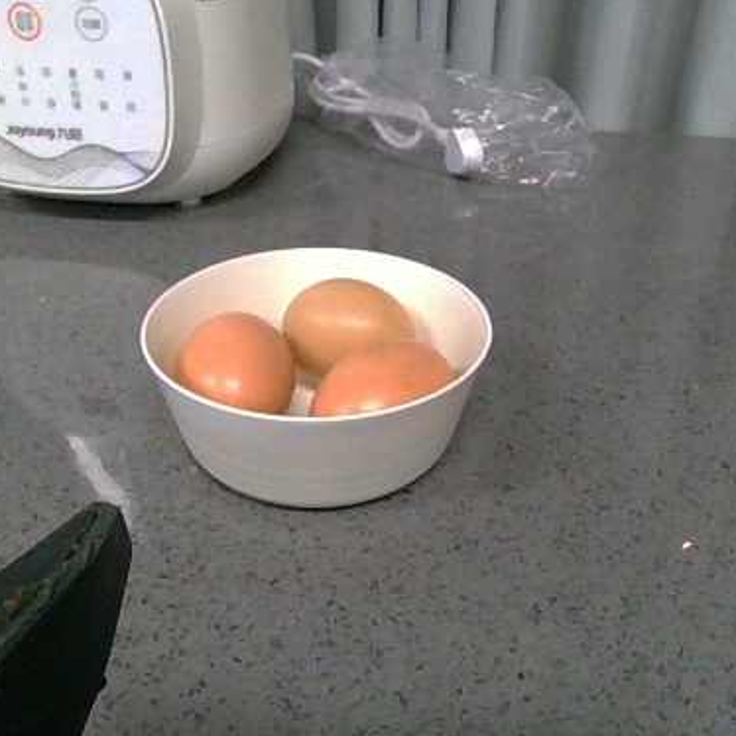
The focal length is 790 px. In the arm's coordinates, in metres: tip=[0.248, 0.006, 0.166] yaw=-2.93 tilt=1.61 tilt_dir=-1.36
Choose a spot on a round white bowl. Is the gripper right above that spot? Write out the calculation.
Round white bowl: pixel (292, 459)
Where the gripper would land: below the image
Gap right in the image ~ -0.033 m
Gap up in the image ~ 0.113 m
Image right, in the arm's axes = (cos(yaw), sin(yaw)) = (cos(-2.93), sin(-2.93)) = (-0.978, -0.210)
Image up, in the arm's axes = (-sin(yaw), cos(yaw)) = (0.210, -0.978)
Move = gap right * image right + gap up * image up = -0.033 * (-0.978, -0.210) + 0.113 * (0.210, -0.978) = (0.056, -0.104) m
Goal = tip + move = (0.248, 0.006) + (0.056, -0.104) = (0.304, -0.098) m
Length of the move = sqrt(0.056**2 + (-0.104)**2) = 0.118 m
Lined up (within 0.02 m)? 0.118 >= 0.02, so no
